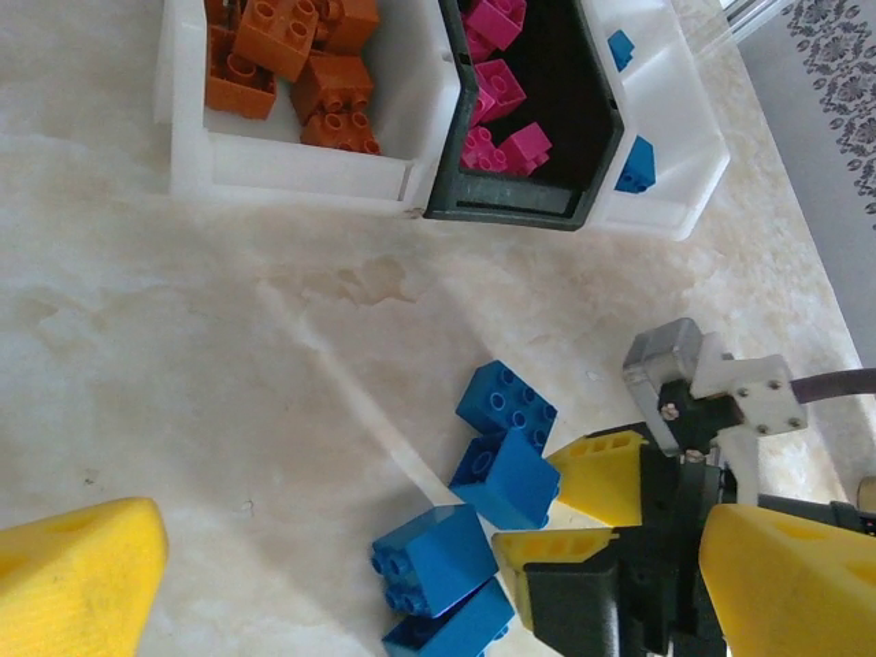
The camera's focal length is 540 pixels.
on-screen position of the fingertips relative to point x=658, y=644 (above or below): Above.
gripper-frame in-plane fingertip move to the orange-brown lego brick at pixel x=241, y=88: Left 0.091 m and up 0.065 m.
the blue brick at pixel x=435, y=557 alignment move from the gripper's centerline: Right 0.001 m and down 0.109 m.
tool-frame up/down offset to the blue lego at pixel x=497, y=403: Down 0.083 m.
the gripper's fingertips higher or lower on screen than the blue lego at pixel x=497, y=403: Lower.
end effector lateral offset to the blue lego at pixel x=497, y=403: Right 0.033 m.
